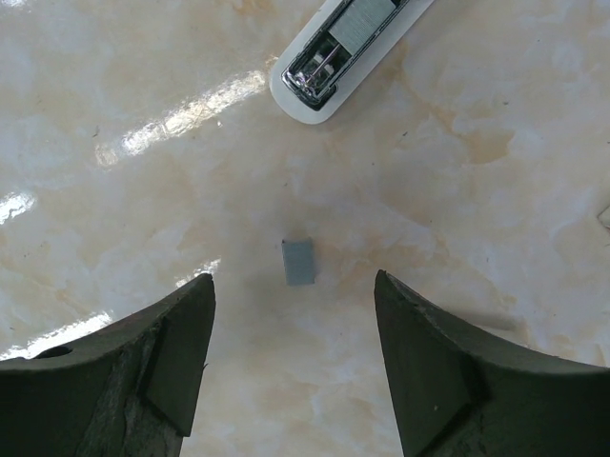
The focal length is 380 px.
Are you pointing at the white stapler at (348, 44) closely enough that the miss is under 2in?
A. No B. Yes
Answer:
A.
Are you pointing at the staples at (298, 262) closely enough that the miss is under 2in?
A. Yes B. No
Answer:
A.
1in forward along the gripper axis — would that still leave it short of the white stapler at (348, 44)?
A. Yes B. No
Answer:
A.
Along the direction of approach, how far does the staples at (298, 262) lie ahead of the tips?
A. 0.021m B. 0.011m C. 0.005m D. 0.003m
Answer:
A.
